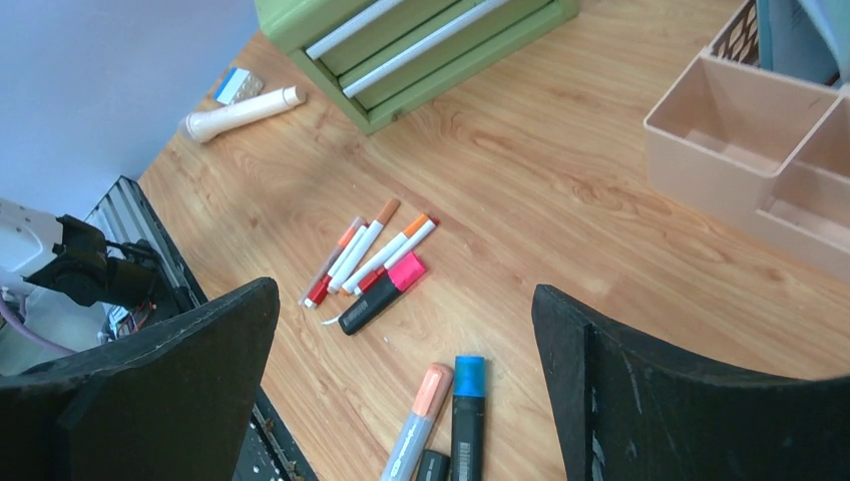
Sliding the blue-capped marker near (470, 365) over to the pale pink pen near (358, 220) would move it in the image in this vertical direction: up.
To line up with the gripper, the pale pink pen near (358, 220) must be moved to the right in this image.
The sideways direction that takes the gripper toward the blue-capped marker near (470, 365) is right.
